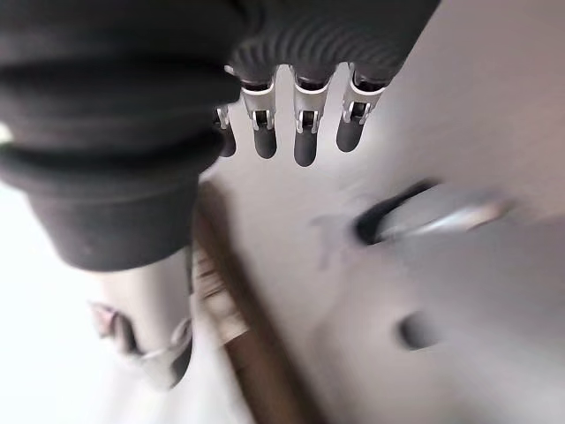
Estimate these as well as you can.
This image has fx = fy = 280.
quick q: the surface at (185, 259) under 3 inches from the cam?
No
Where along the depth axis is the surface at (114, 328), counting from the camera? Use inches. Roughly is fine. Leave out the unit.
4
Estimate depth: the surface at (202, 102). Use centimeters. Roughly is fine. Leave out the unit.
6
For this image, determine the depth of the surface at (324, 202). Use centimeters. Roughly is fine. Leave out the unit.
62
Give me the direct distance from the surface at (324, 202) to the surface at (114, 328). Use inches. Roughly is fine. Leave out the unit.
22
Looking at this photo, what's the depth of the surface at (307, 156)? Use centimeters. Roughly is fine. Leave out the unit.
20
